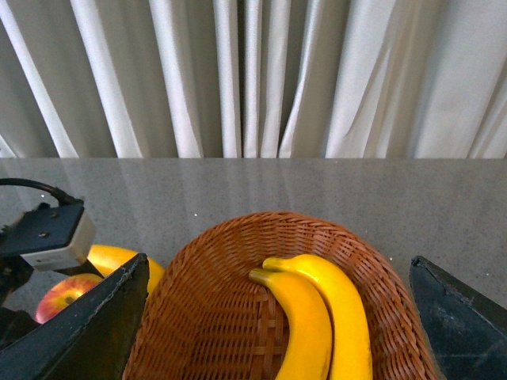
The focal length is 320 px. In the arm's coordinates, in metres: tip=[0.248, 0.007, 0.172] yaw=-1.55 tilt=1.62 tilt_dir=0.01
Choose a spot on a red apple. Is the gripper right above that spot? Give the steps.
Red apple: at (69, 289)
Spot straight below the gripper: below the picture
Error right in the picture ≈ -0.178 m
Error up in the picture ≈ 0.134 m
Picture right, in the arm's axes = (cos(yaw), sin(yaw)) = (cos(-1.55), sin(-1.55)) = (0.021, -1.000)
Picture up, in the arm's axes = (-sin(yaw), cos(yaw)) = (1.000, 0.021)
Move = error right × picture right + error up × picture up = -0.178 × (0.021, -1.000) + 0.134 × (1.000, 0.021) = (0.130, 0.181) m
Target = tip + move = (0.248, 0.007) + (0.130, 0.181) = (0.378, 0.188) m
Length of the move = √(0.130² + 0.181²) = 0.223 m
Lined up (within 0.02 m)? 0.223 ≥ 0.02, so no
